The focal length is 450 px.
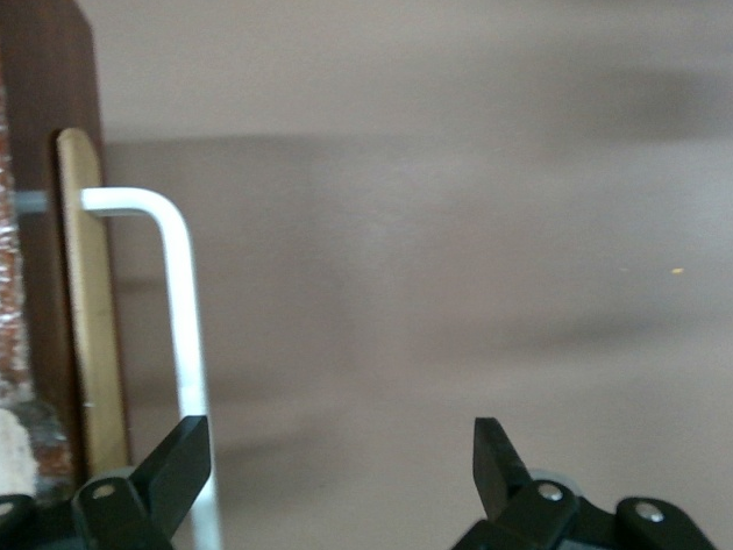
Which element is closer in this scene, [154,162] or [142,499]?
[142,499]

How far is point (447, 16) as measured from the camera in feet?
1.08

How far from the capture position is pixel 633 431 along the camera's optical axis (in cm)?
33.0

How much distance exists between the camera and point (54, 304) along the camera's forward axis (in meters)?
0.13

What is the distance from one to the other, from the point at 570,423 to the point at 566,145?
20.6 cm

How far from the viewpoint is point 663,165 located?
1.148 feet

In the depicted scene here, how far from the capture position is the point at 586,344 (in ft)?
1.08

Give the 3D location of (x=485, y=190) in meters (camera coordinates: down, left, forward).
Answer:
(-0.061, -0.086, 0.325)

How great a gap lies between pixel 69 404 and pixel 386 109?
26.3 centimetres

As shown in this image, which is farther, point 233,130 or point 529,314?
point 529,314

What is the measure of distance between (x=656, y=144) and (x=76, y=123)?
38.5 centimetres

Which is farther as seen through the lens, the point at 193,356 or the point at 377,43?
the point at 377,43

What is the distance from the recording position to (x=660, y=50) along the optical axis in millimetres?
356

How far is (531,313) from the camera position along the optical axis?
1.064 feet

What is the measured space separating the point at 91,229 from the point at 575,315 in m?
0.31

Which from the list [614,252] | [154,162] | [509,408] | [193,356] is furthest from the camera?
[614,252]

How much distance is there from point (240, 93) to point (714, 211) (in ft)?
1.22

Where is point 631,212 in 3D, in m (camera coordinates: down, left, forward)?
(-0.048, -0.203, 0.342)

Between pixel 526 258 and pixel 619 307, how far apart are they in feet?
0.27

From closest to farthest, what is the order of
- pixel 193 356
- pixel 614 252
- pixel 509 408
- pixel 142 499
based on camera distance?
pixel 142 499 → pixel 193 356 → pixel 509 408 → pixel 614 252

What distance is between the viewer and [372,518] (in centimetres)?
29.7

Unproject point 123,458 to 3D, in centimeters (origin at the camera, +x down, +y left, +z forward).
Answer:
(6.2, 8.2, 15.0)

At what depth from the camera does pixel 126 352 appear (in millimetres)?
281
